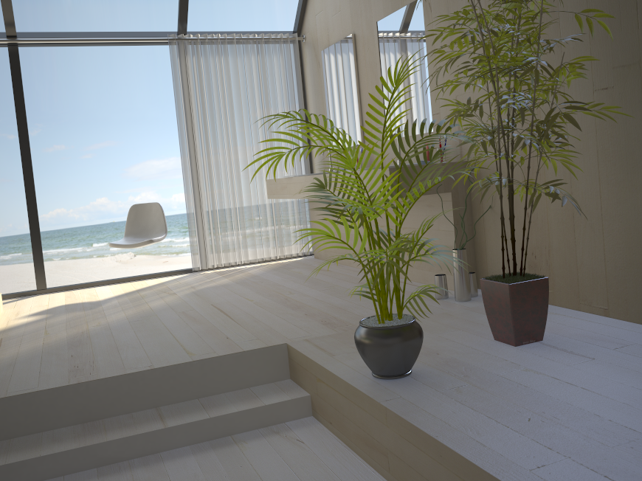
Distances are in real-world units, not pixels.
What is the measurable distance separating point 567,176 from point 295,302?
178 centimetres

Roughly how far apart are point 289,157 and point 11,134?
10781mm

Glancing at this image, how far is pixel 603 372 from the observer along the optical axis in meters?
2.28

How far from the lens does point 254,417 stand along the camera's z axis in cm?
277

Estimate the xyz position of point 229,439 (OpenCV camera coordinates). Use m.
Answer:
(-0.37, 0.81, 2.70)

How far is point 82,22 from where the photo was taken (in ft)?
48.9

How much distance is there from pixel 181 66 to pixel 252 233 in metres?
1.60

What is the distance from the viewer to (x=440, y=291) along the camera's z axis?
3737 millimetres

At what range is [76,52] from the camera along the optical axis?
49.0 feet

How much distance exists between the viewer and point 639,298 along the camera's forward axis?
2822 millimetres

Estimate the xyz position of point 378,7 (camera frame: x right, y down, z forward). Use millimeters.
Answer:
(417, -1678, 4637)

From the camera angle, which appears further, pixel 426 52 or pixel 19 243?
pixel 19 243

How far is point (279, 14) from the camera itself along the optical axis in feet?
51.6

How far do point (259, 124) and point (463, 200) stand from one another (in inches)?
105

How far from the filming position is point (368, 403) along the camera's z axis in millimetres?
2280

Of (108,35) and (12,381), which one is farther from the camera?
(108,35)

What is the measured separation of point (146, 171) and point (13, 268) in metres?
3.62

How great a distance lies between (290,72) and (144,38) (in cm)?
133

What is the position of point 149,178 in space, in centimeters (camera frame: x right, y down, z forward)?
(-410, -147, 1559)

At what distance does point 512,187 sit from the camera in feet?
8.91

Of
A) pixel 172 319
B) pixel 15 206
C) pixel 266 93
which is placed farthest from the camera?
pixel 15 206

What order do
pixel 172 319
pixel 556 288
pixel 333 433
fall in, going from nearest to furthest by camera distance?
pixel 333 433
pixel 556 288
pixel 172 319

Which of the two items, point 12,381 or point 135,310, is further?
point 135,310
